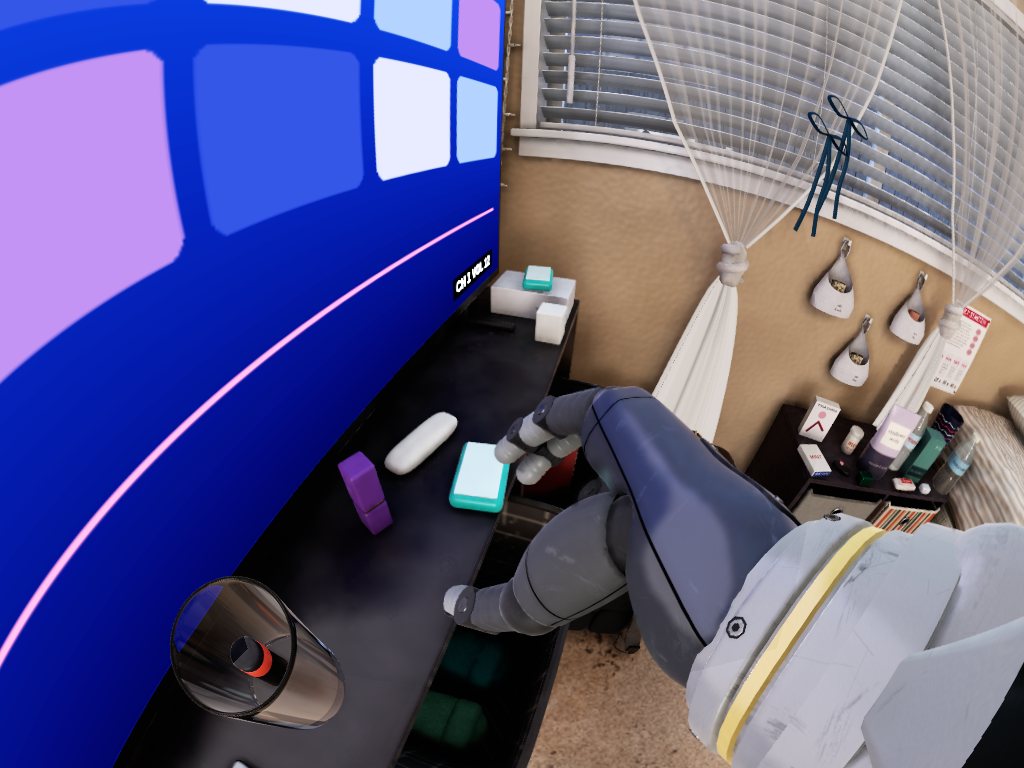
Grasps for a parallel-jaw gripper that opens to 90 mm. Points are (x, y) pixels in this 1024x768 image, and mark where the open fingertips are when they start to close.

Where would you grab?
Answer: [[258, 732], [308, 617]]

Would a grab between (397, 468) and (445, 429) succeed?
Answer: No

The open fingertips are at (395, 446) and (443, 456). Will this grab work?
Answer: Yes

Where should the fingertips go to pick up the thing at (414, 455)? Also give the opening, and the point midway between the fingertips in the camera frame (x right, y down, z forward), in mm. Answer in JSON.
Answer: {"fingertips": [[398, 434], [449, 463]], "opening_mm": 66, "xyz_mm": [-86, 61, 365]}

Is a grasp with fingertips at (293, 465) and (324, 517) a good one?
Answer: No

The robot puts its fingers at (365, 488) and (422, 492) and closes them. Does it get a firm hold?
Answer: No

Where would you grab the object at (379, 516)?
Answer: [[364, 531], [373, 459]]

